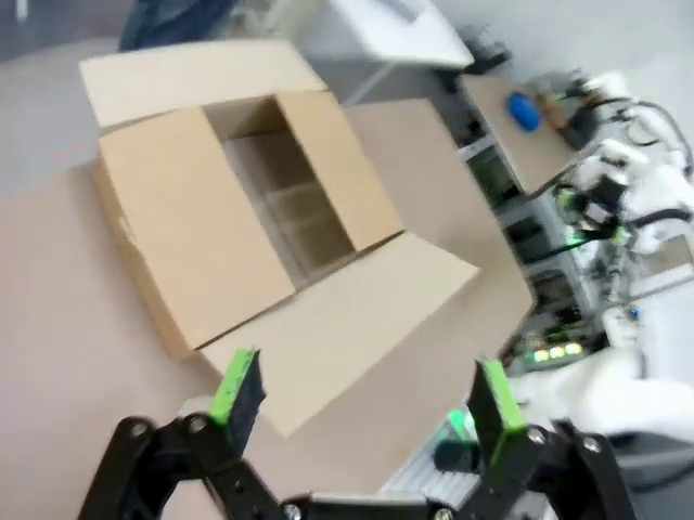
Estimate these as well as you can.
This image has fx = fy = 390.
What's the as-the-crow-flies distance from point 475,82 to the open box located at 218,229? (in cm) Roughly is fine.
164 cm.
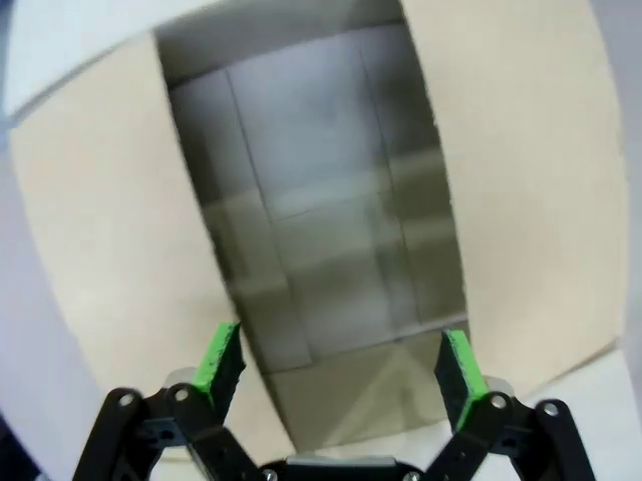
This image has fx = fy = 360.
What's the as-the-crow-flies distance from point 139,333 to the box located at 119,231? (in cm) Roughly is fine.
6 cm.
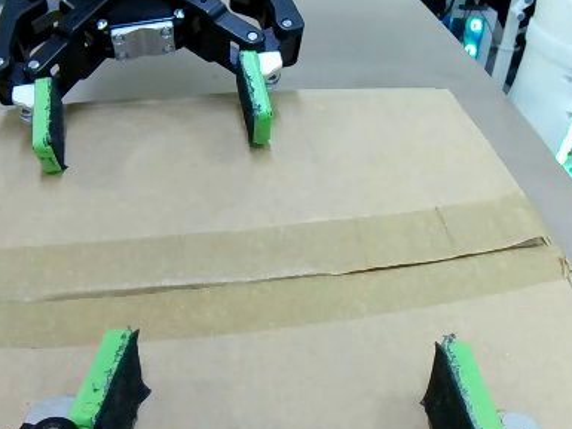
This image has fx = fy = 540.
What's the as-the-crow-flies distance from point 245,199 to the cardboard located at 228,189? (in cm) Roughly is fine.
1 cm.
